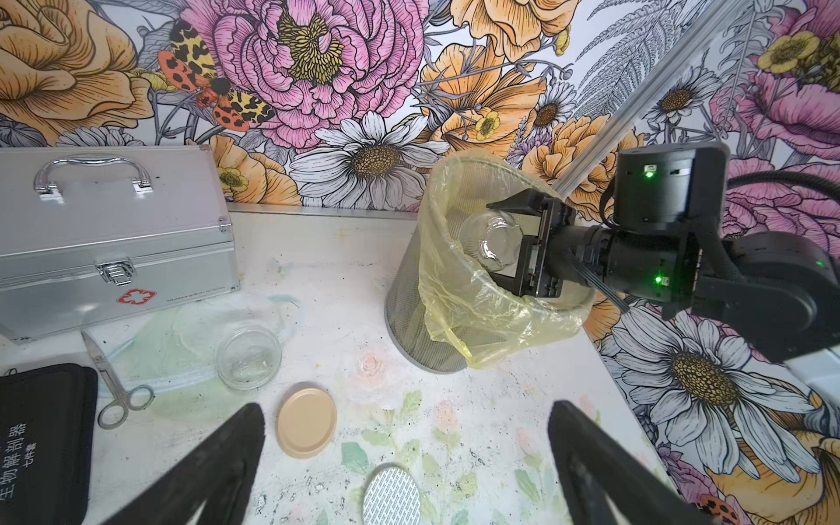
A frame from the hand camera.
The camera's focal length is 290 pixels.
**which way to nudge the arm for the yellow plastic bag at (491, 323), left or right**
Right.

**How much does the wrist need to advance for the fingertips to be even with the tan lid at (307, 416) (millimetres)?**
212 millimetres.

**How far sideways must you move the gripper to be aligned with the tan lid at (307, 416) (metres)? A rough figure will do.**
Left by 0.15 metres.

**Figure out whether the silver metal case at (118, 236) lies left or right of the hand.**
Left.

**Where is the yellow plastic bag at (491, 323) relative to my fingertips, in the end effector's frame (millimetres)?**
Right by 84 millimetres, then down by 111 millimetres, then forward by 181 millimetres.

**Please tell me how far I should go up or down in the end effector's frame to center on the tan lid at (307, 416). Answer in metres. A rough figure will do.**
Down by 0.29 metres.

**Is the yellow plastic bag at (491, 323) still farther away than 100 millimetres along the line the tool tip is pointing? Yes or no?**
Yes.

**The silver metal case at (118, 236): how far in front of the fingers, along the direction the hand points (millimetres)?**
241 millimetres.

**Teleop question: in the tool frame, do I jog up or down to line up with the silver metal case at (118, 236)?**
Down.

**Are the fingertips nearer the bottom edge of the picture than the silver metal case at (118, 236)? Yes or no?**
Yes.

